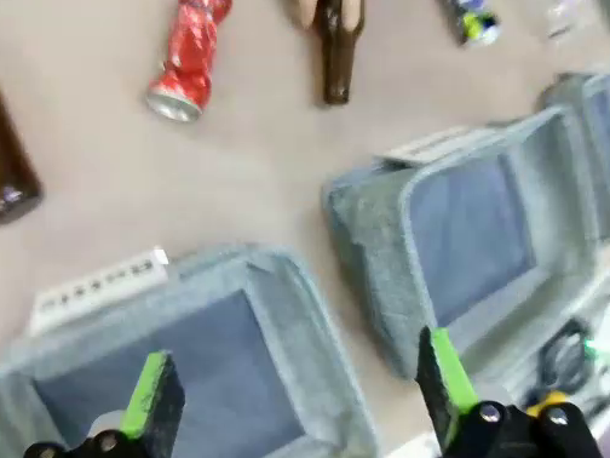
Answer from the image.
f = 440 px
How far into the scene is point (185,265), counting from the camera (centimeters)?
32.9 cm.
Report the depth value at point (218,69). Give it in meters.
0.393 m.
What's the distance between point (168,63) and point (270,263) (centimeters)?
18.7 cm.
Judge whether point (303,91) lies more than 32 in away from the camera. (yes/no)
No.
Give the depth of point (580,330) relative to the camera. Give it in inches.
28.3 in.
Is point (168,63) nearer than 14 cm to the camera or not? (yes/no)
No.
